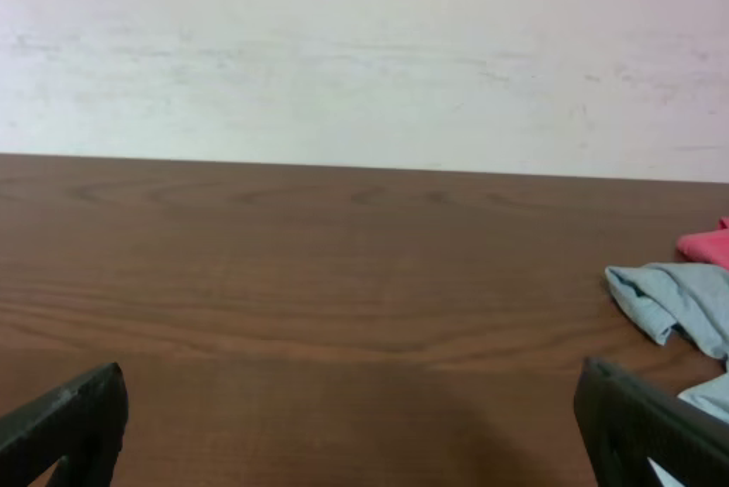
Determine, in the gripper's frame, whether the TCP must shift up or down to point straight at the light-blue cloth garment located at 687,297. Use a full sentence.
For pointing at the light-blue cloth garment located at 687,297, the required vertical shift in the gripper frame is down.
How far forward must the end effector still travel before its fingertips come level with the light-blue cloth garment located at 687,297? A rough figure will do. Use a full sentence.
The approach-axis offset between the TCP and the light-blue cloth garment located at 687,297 is 23cm.
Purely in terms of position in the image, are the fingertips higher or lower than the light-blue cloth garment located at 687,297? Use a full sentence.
In the image, the fingertips appear lower than the light-blue cloth garment located at 687,297.
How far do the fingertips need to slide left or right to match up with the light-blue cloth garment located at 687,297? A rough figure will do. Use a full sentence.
Seen from the wrist camera, the light-blue cloth garment located at 687,297 is offset from the fingertips by 27cm to the right.
